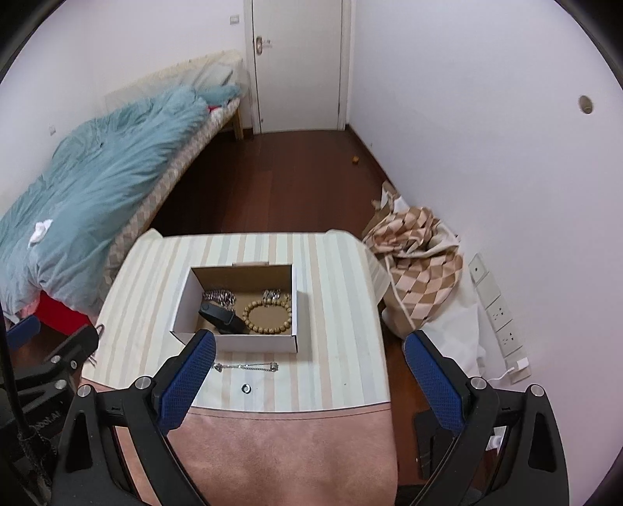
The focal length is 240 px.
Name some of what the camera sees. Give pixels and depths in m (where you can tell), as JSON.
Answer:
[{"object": "table", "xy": [343, 310], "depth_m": 0.396}, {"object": "silver chain", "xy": [245, 366]}, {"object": "watch", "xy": [222, 317], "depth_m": 0.329}, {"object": "bed", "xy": [90, 187]}, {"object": "ring", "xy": [245, 387]}, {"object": "bead bracelet", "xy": [268, 314]}]

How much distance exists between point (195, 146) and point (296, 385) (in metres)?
1.162

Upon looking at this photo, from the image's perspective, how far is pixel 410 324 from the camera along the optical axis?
2.227 feet

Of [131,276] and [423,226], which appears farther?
[423,226]

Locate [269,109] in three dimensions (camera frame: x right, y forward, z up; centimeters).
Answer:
(-39.5, 196.0, 151.0)

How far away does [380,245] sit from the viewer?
78.3cm

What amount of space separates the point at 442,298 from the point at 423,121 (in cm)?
79.1

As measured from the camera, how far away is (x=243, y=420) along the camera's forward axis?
0.276 m

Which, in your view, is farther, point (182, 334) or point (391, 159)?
point (391, 159)

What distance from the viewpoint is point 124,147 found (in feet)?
2.162

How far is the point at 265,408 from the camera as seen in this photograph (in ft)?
0.952

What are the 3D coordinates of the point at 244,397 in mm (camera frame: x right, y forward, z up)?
(-94, 299, -192)

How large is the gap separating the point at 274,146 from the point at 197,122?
1.010 meters

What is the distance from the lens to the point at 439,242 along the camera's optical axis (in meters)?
0.777

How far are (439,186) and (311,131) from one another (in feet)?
5.649

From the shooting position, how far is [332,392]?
0.308 meters

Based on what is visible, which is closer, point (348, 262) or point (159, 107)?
point (348, 262)

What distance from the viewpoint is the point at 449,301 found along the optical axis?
2.286ft
